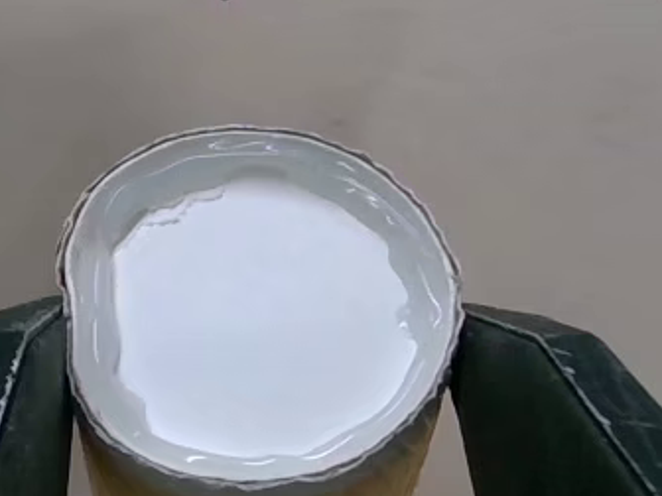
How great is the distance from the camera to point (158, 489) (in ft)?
0.281

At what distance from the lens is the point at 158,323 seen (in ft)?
0.312

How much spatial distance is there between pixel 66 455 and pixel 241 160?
0.047 metres

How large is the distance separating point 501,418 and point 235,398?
32mm

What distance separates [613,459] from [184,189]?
64mm

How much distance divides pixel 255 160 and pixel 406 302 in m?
0.031

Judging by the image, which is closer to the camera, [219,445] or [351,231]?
[219,445]

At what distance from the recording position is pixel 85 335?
0.306 ft

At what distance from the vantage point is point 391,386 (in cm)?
9.0

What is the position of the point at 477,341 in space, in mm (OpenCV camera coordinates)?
(18, 12, 101)

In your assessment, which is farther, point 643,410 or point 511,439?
point 511,439

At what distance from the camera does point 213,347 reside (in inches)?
3.69

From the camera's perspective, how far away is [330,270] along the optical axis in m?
0.102

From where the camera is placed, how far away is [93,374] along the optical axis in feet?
0.294

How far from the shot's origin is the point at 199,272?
3.95 inches

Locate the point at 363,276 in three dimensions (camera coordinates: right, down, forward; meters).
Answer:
(0.004, 0.004, 0.101)

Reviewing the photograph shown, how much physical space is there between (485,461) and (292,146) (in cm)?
5.0

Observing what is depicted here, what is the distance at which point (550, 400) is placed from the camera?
82mm

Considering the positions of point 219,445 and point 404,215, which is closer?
point 219,445

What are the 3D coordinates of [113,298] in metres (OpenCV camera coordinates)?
(-0.028, 0.006, 0.097)
